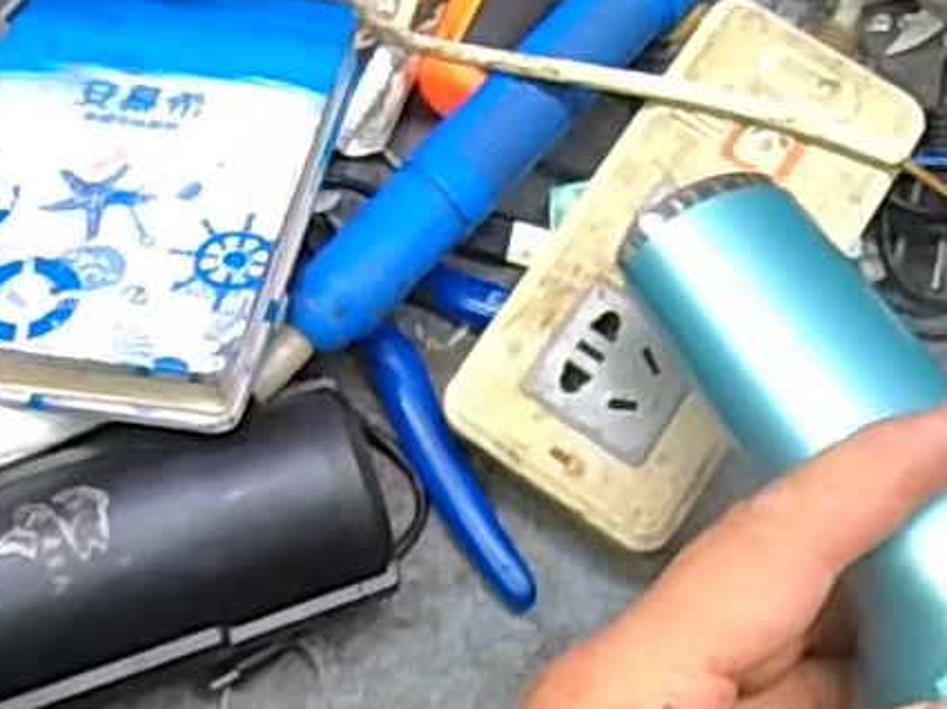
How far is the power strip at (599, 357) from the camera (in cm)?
35.5
